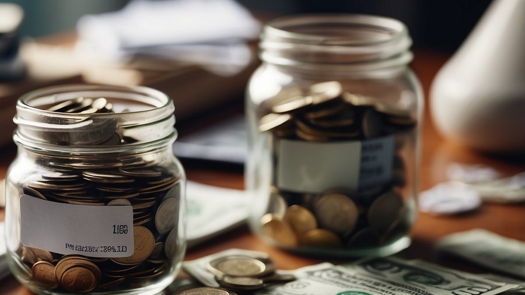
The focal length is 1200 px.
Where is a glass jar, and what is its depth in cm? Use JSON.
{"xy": [335, 135], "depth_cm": 54.7}
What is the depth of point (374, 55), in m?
0.570
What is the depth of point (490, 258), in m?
0.563
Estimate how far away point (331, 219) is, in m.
0.556
